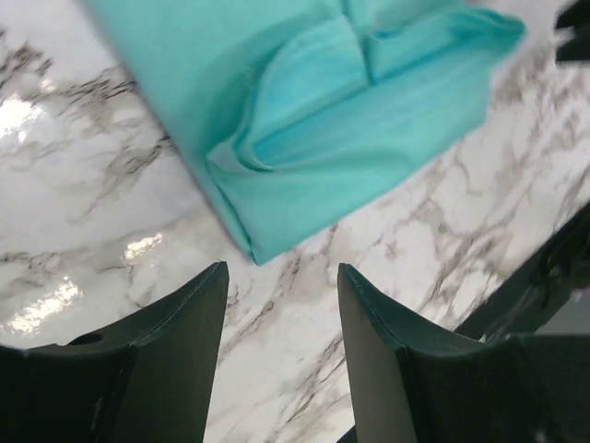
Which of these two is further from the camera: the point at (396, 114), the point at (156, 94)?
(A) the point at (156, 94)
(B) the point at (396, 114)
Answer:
B
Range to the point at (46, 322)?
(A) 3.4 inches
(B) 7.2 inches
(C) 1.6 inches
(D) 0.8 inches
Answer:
B
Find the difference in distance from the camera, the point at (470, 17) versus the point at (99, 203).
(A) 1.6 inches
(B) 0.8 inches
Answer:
A
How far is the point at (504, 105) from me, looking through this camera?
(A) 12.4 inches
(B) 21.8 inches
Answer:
A
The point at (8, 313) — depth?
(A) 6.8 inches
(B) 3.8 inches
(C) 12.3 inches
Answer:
A
